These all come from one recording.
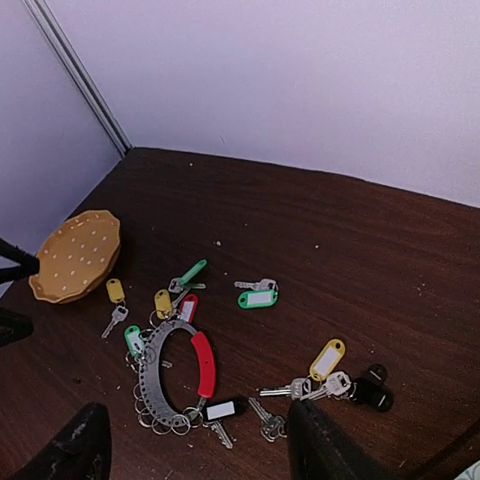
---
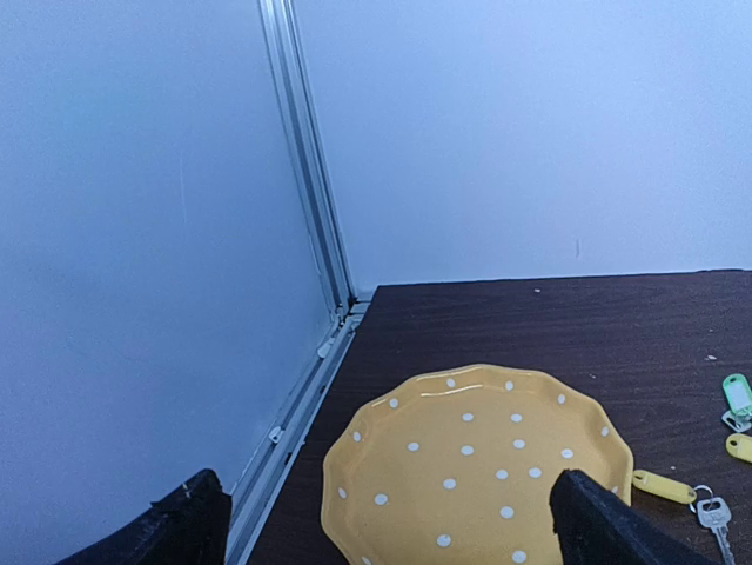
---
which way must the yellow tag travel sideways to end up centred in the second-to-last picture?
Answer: left
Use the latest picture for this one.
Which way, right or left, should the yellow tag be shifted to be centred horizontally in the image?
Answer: left
